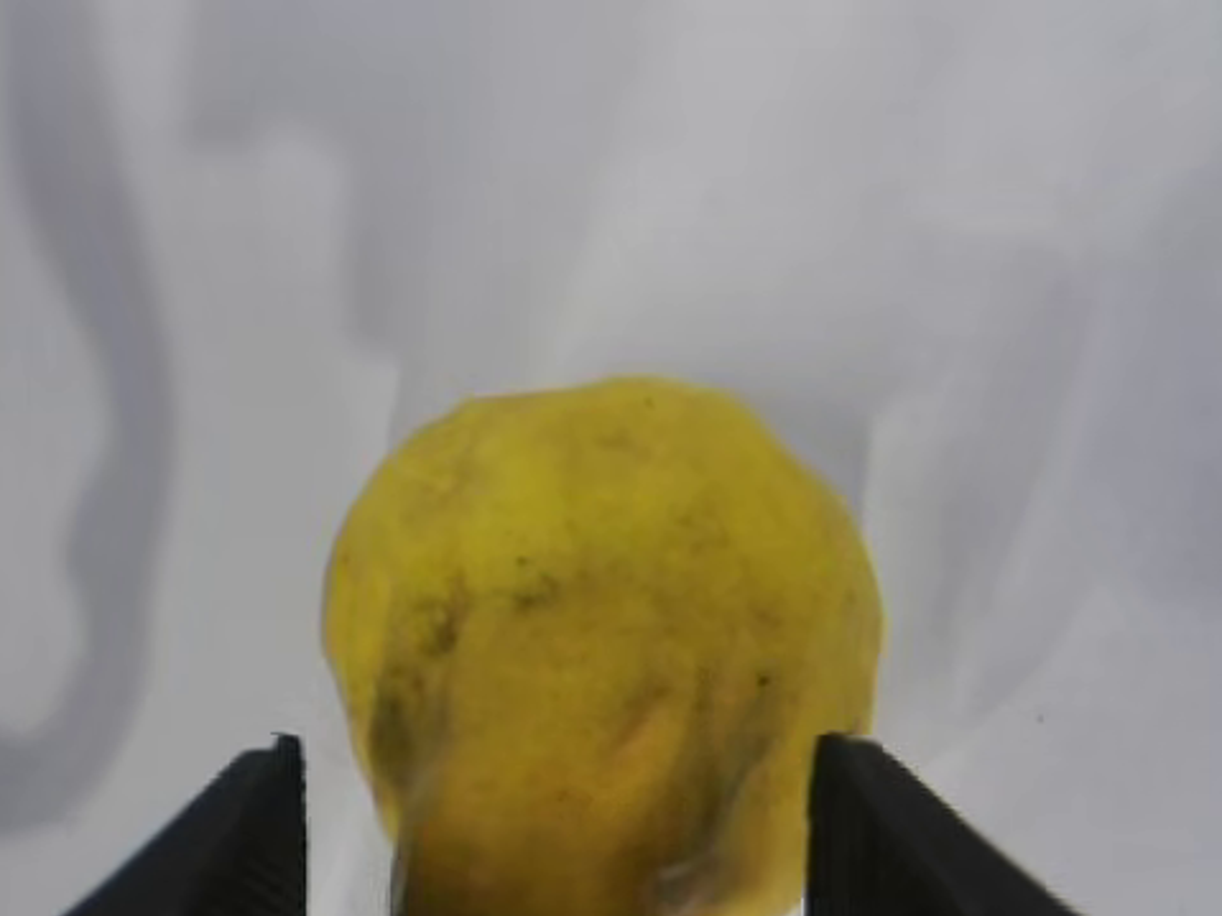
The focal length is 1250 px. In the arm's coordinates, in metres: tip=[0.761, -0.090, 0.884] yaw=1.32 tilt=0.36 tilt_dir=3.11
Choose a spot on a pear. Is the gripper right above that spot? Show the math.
Pear: pixel (595, 690)
Spot straight below the gripper: (549, 829)
Error right in the image: about 0.005 m
Error up in the image: about 0.014 m
Image right, in the arm's axes = (cos(yaw), sin(yaw)) = (cos(1.32), sin(1.32)) = (0.248, 0.969)
Image up, in the arm's axes = (-sin(yaw), cos(yaw)) = (-0.969, 0.248)
Move = error right * image right + error up * image up = 0.005 * (0.248, 0.969) + 0.014 * (-0.969, 0.248) = (-0.012, 0.008) m
Goal = tip + move = (0.761, -0.090) + (-0.012, 0.008) = (0.749, -0.082) m
Length of the move = sqrt((-0.012)^2 + 0.008^2) = 0.014 m
Lined up (within 0.02 m)? 0.014 < 0.02, so yes
